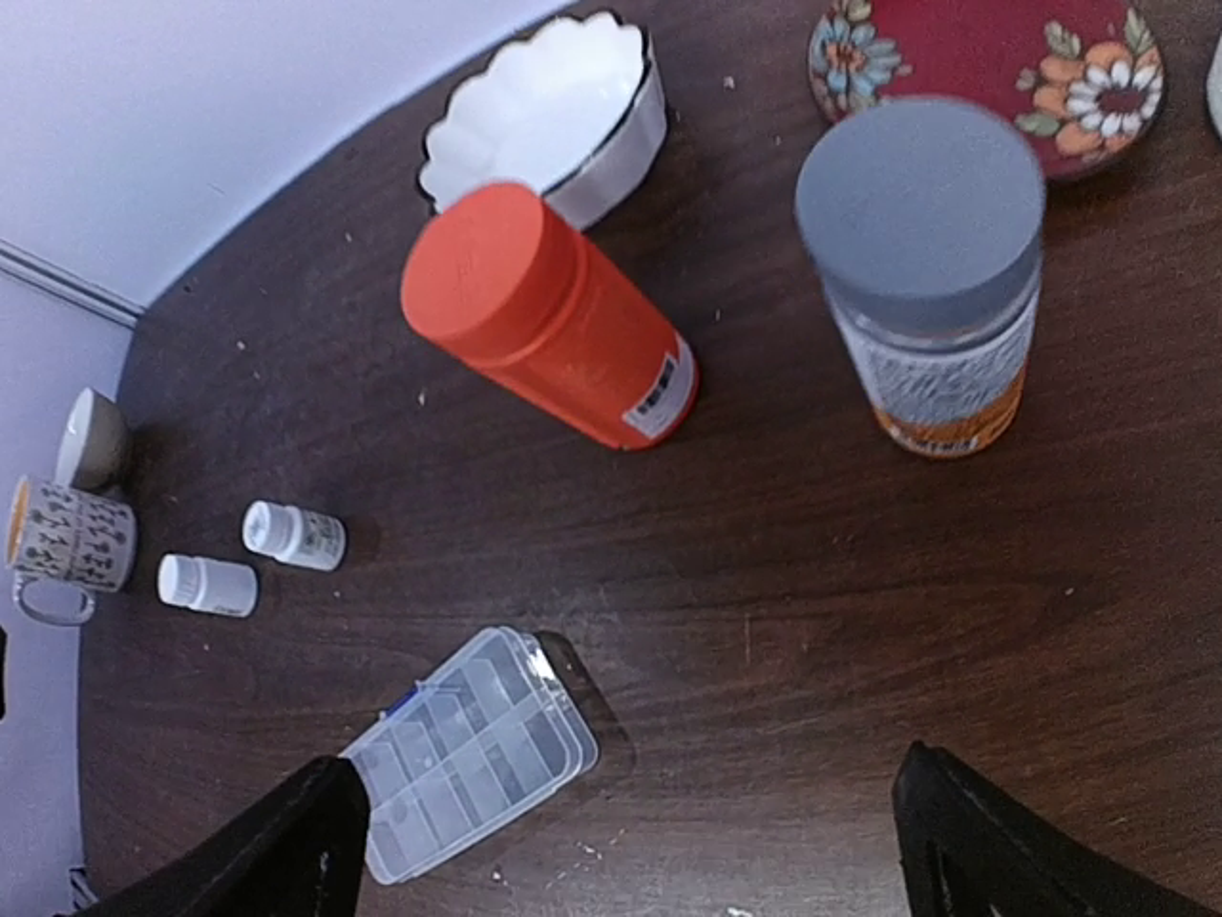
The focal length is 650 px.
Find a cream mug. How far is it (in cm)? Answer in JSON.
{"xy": [69, 535], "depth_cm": 41.3}
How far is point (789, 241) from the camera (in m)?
0.245
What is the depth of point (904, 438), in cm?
19.0
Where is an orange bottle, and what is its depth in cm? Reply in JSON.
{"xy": [510, 291], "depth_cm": 15.7}
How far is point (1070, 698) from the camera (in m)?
0.153
